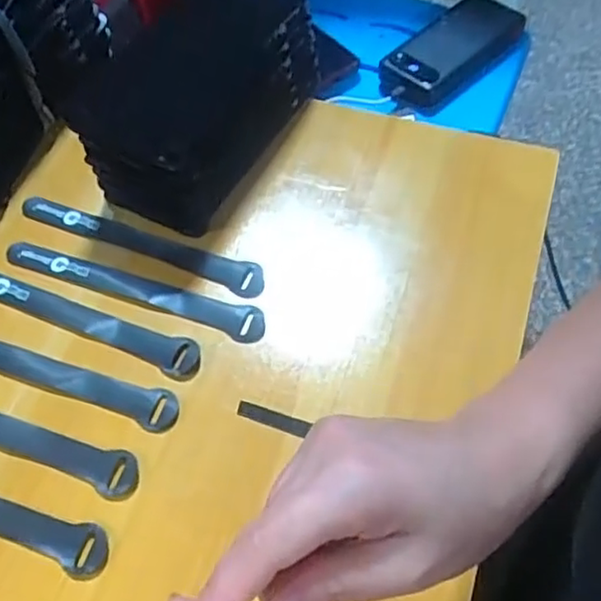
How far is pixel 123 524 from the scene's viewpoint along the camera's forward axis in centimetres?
38.3

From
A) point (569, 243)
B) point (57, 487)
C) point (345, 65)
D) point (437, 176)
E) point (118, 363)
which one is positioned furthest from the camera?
point (569, 243)

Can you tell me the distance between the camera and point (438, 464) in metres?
0.236

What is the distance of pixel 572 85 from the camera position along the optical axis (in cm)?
163.5

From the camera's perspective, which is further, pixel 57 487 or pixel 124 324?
pixel 124 324

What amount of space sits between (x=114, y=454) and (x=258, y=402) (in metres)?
0.094

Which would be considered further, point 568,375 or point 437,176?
point 437,176

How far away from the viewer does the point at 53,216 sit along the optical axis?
51.0 centimetres

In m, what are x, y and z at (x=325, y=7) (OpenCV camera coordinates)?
(0.032, -0.375, 0.841)

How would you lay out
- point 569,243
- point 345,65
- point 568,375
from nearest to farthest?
point 568,375 → point 345,65 → point 569,243

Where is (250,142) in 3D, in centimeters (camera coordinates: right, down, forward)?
(-4.2, -13.3, 55.2)

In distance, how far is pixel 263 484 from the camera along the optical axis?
0.395m

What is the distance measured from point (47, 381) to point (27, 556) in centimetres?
11.0

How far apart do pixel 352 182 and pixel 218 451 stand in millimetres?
236

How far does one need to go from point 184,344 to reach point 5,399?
0.403ft

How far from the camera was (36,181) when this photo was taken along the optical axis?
52.5cm

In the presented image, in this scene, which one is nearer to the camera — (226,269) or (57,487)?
(57,487)

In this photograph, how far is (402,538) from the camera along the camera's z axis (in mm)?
233

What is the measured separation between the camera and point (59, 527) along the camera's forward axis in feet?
1.258

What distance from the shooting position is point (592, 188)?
4.426 ft

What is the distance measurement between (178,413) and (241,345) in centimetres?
6.2

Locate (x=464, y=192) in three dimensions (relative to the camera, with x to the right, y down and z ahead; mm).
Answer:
(129, -85, 521)

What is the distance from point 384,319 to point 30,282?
259mm
